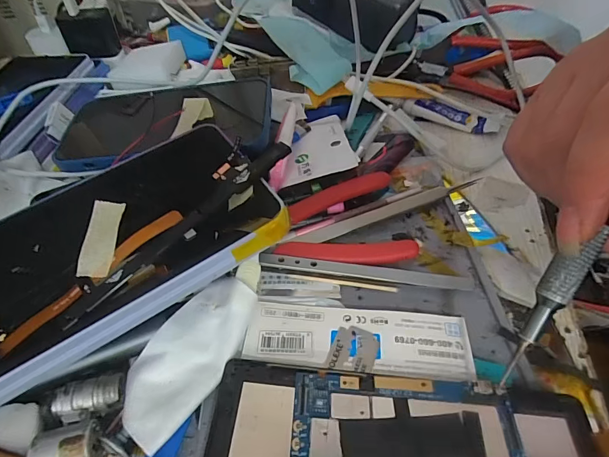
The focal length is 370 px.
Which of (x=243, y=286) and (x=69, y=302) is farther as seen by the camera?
(x=243, y=286)

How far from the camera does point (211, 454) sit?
0.524 feet

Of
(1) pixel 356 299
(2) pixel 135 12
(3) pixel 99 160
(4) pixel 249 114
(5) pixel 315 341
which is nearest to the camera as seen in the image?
(5) pixel 315 341

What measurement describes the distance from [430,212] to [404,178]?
0.128 ft

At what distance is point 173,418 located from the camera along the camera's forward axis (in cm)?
16.9

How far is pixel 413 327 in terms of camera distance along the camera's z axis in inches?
7.92

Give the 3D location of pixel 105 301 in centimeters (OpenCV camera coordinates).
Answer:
(-9.1, 3.3, 16.3)

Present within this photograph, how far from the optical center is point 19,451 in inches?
6.18

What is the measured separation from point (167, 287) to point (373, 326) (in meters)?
0.108

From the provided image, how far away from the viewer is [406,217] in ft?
0.873

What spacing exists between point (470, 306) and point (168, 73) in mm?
341

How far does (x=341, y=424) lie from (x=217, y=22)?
0.512 metres

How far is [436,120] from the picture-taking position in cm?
35.4

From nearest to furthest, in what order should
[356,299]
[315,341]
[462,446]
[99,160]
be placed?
[462,446]
[315,341]
[356,299]
[99,160]

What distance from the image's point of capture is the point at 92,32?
37.9cm

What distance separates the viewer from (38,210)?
0.658ft

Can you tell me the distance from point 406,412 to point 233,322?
92 millimetres

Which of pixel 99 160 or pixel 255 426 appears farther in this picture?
pixel 99 160

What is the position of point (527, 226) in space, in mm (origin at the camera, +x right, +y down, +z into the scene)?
(149, -1, 264)

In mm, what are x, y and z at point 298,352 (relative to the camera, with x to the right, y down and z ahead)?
(-4, 64, 193)

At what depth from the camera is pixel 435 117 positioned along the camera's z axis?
0.353 meters

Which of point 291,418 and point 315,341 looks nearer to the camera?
point 291,418

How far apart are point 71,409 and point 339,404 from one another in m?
0.125
